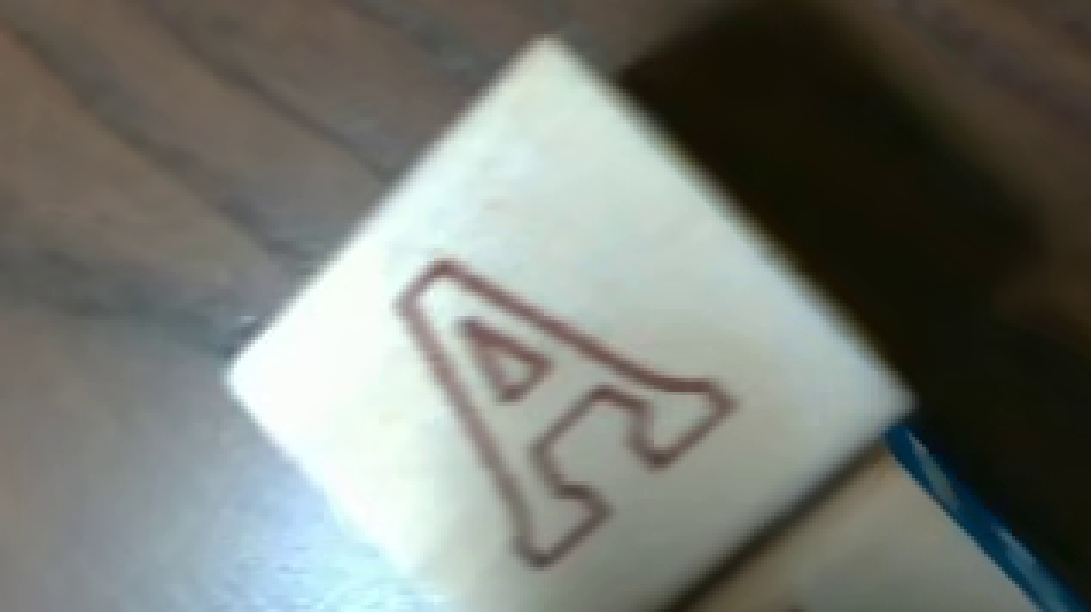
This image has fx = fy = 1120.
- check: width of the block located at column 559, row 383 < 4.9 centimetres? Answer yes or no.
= Yes
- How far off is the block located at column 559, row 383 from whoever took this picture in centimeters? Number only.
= 6.7
